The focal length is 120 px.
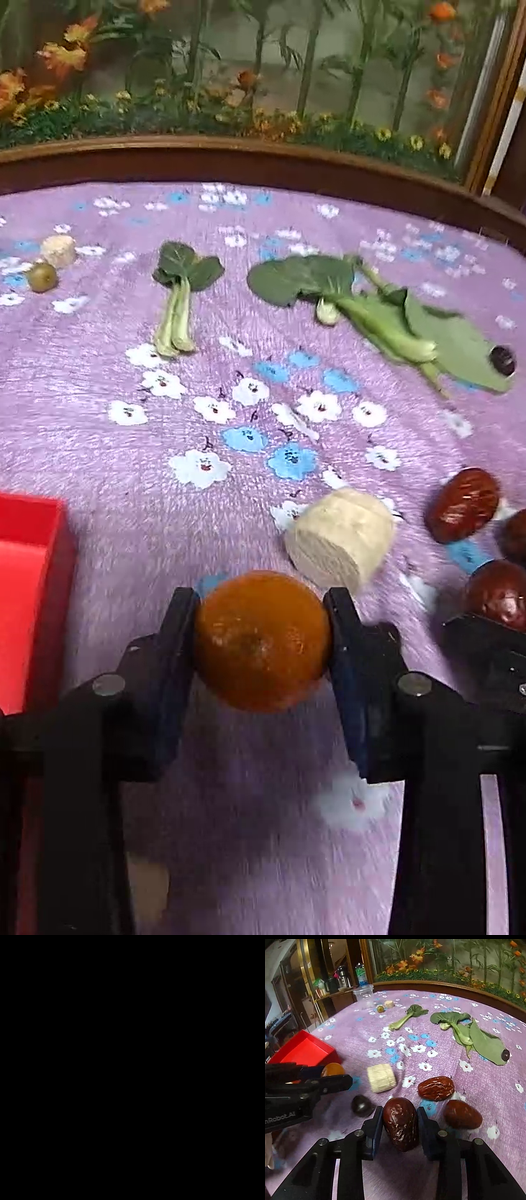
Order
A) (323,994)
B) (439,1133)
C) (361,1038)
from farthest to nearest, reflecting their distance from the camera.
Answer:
1. (323,994)
2. (361,1038)
3. (439,1133)

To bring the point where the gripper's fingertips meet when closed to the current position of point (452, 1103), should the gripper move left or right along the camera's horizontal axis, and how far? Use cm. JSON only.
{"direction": "right", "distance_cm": 5.5}

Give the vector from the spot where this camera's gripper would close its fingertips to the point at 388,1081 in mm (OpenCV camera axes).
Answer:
(-13, -31, 20)

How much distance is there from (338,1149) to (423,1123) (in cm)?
6.6

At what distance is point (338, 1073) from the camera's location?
0.140 meters

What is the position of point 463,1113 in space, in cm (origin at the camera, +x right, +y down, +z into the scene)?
(6.8, 4.3, 10.4)

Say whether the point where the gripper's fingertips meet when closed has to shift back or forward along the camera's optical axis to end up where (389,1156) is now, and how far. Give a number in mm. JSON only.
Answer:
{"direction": "back", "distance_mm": 22}

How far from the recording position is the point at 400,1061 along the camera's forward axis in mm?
191

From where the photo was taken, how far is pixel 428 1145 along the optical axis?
6.6 cm

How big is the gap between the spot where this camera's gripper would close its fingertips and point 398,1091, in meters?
0.036

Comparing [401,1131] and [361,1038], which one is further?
[361,1038]

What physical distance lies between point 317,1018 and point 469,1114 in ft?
8.224

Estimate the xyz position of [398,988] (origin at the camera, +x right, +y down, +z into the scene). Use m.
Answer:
(0.022, -0.845, 1.094)

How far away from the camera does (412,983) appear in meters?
0.988

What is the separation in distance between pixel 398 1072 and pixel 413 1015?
20.2 cm

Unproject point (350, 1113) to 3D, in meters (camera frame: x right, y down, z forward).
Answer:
(-0.059, 0.056, 0.146)

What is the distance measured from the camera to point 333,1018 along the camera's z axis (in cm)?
39.2

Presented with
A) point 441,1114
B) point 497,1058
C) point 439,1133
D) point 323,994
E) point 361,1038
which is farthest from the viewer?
point 323,994

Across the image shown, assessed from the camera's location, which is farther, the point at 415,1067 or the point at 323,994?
the point at 323,994

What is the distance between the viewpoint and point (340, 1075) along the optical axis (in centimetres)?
12.3

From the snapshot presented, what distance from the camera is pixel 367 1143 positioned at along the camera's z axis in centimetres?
6.9

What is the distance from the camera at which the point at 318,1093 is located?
90 mm

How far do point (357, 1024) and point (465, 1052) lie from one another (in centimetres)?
28.2

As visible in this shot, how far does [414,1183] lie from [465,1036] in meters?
0.235

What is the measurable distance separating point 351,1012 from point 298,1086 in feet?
1.399

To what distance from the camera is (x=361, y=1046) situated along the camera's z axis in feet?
0.789

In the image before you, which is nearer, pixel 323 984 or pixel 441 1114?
pixel 441 1114
